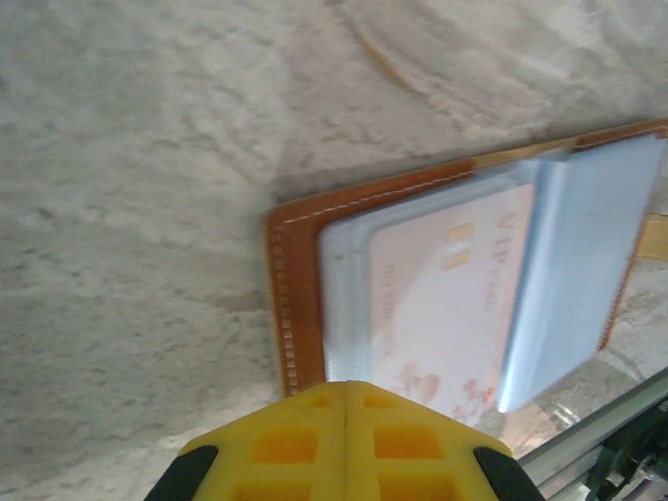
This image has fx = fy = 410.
Query: How far is the whitish-pink credit card at [450, 299] from me, looking through this camera?
Result: 10.8 cm
Query: hey which is further back, point [450, 108] or point [158, 114]
Result: Point [450, 108]
Query: What's the range from the camera to point [400, 111]?
Result: 8.9 cm
